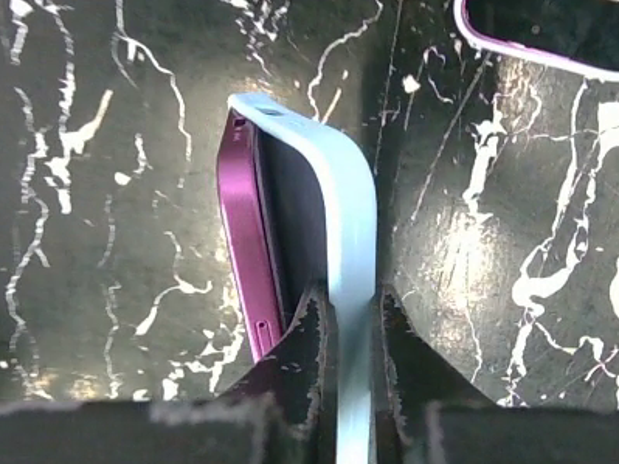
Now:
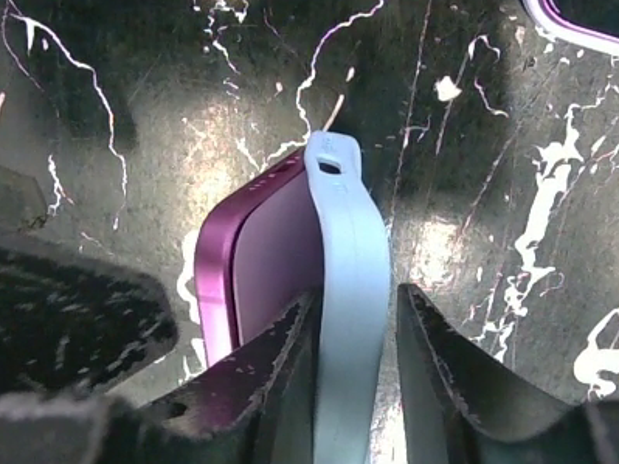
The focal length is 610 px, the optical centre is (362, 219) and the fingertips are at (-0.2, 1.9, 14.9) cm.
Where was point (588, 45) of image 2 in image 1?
[502, 52]
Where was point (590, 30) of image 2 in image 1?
[499, 41]
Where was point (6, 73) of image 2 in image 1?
[114, 77]
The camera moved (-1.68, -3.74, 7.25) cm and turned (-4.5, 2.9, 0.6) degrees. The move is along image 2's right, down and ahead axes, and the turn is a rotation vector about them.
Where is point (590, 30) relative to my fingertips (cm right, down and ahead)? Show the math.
Same point in image 1: (499, 41)
Lens distortion: small
Corrected for the turn = (499, 41) rotated by (4.5, -2.9, -0.6) degrees = (468, -12)
Parallax in x = 468 - 590 = -122 px
Pixels from centre = 468 - 362 = 106 px
Depth = (focal length * move right - pixels from centre * move ahead) / parallax = (610 * (-1.68) - 106 * 7.25) / (-122) = (-1024.8 - 768.5) / (-122) = -1793.3 / (-122) = 14.7 cm
Right of the camera = (x - centre x) * depth / focal length = (590 - 362) * 14.7 / 610 = 5.5 cm
Down from the camera = (y - centre y) * depth / focal length = (30 - 219) * 14.7 / 610 = -4.6 cm
Offset = (right, down, depth) - fingertips = (5.5, -4.6, 14.7) - (-0.2, 1.9, 14.9) = (5.7, -6.5, -0.2) cm
Between the fingers? no
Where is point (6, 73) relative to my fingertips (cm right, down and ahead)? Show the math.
Same point in image 1: (114, 77)
Lens distortion: small
Corrected for the turn = (114, 77) rotated by (4.5, -2.9, -0.6) degrees = (69, 24)
Parallax in x = 69 - 6 = 63 px
Pixels from centre = 69 - 362 = -293 px
Depth = (focal length * move right - pixels from centre * move ahead) / parallax = (610 * (-1.68) - (-293) * 7.25) / 63 = (-1024.8 - (-2124.25)) / 63 = 1099.45 / 63 = 17.5 cm
Right of the camera = (x - centre x) * depth / focal length = (6 - 362) * 17.5 / 610 = -10.2 cm
Down from the camera = (y - centre y) * depth / focal length = (73 - 219) * 17.5 / 610 = -4.2 cm
Offset = (right, down, depth) - fingertips = (-10.2, -4.2, 17.5) - (-0.2, 1.9, 14.9) = (-10.0, -6.1, 2.6) cm
Between the fingers? no
